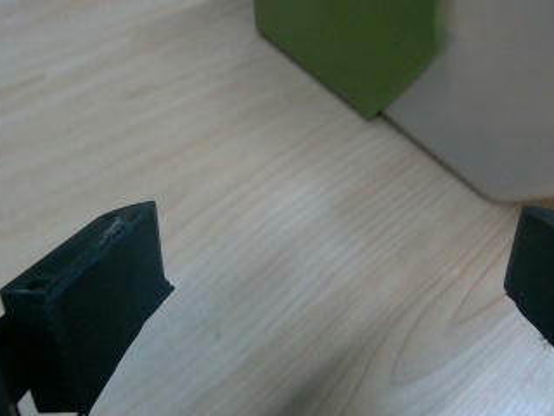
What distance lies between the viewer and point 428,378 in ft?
0.50

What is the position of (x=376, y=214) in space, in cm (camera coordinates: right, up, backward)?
(5.2, -0.3, -19.4)

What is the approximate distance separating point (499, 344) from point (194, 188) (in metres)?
0.17

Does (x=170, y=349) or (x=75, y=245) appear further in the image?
(x=170, y=349)

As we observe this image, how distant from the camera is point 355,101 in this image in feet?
0.74

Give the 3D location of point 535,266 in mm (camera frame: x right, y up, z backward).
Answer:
(56, -12, -77)

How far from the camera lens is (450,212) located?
0.636 feet

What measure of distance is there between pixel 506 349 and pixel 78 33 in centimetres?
33.7

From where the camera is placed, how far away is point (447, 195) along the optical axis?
0.655 ft

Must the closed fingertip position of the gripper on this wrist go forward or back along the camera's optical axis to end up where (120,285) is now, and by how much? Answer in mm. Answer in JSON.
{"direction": "back", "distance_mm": 38}

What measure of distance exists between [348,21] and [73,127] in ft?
0.56

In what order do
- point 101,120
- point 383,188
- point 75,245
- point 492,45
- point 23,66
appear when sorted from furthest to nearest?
point 23,66
point 101,120
point 383,188
point 492,45
point 75,245

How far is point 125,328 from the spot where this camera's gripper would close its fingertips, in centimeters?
6.1

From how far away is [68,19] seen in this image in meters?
0.30

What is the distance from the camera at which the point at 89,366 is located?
0.07m

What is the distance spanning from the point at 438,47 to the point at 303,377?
0.507 feet

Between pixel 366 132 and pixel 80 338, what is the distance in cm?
19.5

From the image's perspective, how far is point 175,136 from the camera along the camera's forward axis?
0.23 m

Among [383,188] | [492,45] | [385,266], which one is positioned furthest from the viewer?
[383,188]

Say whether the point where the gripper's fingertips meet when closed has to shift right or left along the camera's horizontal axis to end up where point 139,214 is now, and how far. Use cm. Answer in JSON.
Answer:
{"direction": "left", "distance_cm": 4.6}

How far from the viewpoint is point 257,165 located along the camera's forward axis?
0.701 feet

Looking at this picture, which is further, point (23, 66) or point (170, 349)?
point (23, 66)

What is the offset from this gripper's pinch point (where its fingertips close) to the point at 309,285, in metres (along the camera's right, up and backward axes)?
(-0.001, -0.028, -0.062)

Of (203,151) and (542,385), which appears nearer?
(542,385)

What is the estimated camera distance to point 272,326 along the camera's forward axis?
0.17m

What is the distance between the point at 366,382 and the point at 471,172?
121mm

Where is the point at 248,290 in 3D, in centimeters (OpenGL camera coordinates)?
(-1.3, -3.8, -17.4)
